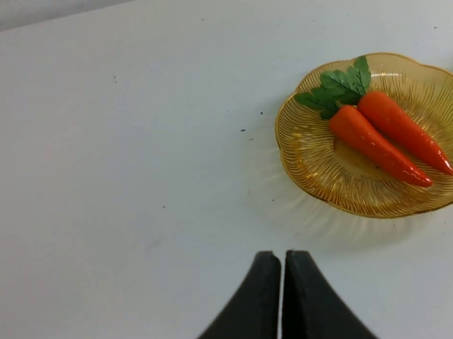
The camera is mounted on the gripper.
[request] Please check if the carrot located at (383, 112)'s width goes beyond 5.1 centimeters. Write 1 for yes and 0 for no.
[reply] 0
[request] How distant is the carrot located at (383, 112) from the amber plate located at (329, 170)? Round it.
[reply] ~9 centimeters
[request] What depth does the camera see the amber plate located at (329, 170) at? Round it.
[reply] ~51 centimeters
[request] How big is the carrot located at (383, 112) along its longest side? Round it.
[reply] ~12 centimeters
